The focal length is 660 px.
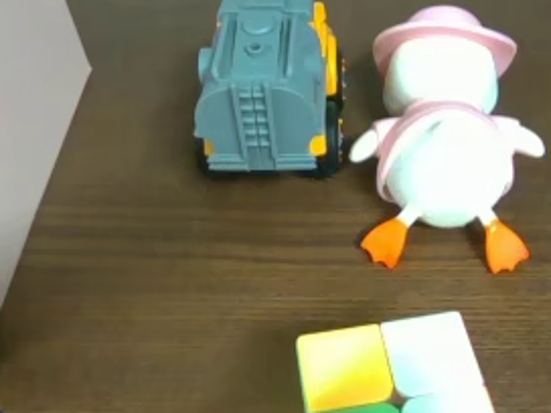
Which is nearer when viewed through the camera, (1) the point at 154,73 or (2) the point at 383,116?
(2) the point at 383,116

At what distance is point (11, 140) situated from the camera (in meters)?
0.28

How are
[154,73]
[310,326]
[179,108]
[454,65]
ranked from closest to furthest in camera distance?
1. [310,326]
2. [454,65]
3. [179,108]
4. [154,73]

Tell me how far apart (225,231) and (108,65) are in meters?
0.15

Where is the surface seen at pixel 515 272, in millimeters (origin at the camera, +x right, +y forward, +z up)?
(97, 258, -27)

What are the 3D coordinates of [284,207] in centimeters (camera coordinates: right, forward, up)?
(0.5, 29.4, 0.0)

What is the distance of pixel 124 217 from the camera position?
0.30m

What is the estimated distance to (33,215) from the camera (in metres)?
0.30

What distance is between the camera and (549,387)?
0.23 meters

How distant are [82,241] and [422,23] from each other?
175 mm

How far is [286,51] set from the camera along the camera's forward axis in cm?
25.8

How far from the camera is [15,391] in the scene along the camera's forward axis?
0.808 ft

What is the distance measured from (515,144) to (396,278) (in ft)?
0.24

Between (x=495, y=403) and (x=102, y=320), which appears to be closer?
(x=495, y=403)

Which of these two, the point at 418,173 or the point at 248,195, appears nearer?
the point at 418,173

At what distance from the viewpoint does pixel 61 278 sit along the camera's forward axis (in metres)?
0.28

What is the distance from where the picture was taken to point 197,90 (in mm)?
356

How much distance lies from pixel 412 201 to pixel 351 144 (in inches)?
2.62

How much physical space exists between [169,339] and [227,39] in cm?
11.9

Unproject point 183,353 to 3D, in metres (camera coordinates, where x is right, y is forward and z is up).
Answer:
(-0.034, 0.250, -0.055)

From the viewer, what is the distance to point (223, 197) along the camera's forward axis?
0.30 m

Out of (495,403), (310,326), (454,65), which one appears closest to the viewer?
(495,403)
